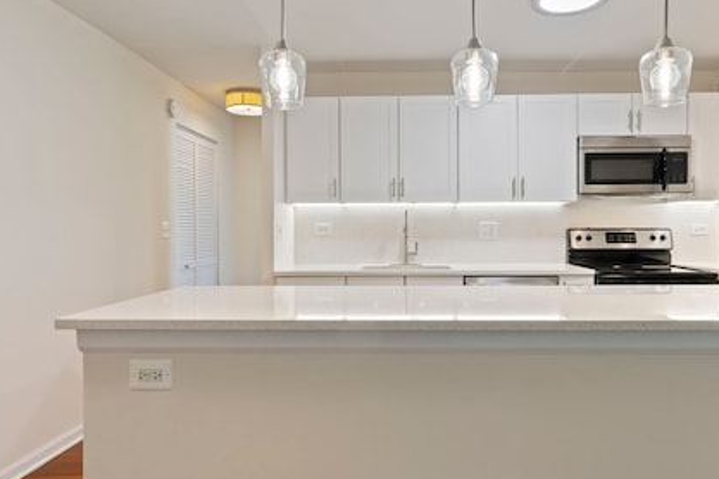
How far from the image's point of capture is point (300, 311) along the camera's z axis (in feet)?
5.09

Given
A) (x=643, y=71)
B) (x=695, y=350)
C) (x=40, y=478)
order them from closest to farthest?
1. (x=695, y=350)
2. (x=643, y=71)
3. (x=40, y=478)

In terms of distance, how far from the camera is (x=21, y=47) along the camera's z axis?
2.75m

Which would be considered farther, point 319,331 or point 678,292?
point 678,292

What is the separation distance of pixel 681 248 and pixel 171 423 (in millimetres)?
3937

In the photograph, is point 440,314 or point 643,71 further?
point 643,71

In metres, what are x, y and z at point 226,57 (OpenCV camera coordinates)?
(-0.97, -1.34, 3.92)

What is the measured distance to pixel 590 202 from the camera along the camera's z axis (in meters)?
4.05

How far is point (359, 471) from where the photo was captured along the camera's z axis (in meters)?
1.48

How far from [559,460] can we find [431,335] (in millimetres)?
489

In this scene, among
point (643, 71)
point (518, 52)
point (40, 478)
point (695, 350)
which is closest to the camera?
point (695, 350)

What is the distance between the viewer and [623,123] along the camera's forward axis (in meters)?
3.73

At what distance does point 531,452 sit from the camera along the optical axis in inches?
56.6

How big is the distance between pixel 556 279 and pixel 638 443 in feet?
7.47

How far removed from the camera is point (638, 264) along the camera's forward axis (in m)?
3.93

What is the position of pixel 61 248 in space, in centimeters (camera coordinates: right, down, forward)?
(-166, 5, 307)

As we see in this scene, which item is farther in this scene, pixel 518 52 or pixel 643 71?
pixel 518 52

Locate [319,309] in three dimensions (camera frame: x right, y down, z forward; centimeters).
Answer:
(-11, 20, 158)

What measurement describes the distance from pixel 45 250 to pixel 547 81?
3.63 meters

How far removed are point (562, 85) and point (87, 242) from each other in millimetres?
3611

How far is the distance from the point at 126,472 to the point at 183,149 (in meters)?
3.65

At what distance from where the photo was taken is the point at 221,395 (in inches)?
59.5

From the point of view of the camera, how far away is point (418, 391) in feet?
4.81
